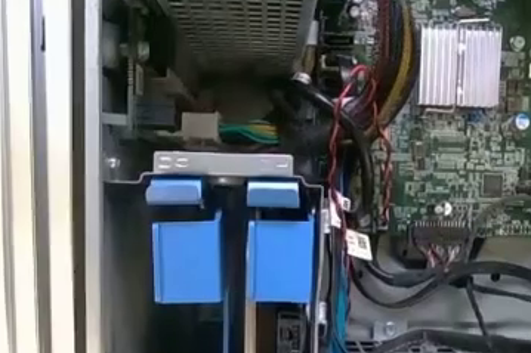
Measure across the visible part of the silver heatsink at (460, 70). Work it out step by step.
Physical size ≈ 4.3 cm
Opposite edges: (460, 24), (460, 105)
Size in pixels = 105 - 24 = 81 px
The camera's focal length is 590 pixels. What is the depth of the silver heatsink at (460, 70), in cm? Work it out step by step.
Distance = focal length * physical size / size in pixels = 590 * 4.3 / 81 = 31.3 cm
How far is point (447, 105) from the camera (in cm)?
31.5
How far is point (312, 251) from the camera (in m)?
0.19
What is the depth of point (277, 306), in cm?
19.4
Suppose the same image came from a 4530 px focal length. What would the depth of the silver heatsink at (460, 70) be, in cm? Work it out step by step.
Distance = focal length * physical size / size in pixels = 4530 * 4.3 / 81 = 240.5 cm
